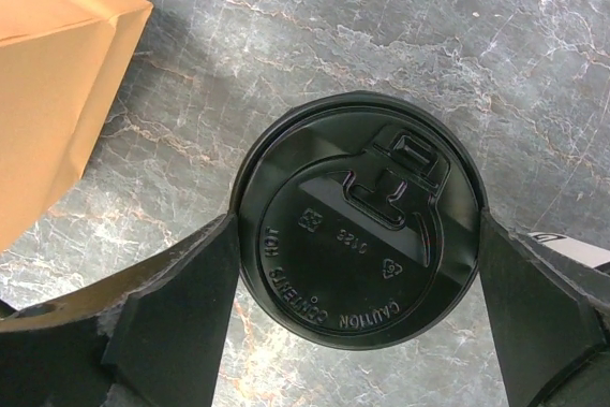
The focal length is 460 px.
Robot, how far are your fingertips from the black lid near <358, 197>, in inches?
0.4 inches
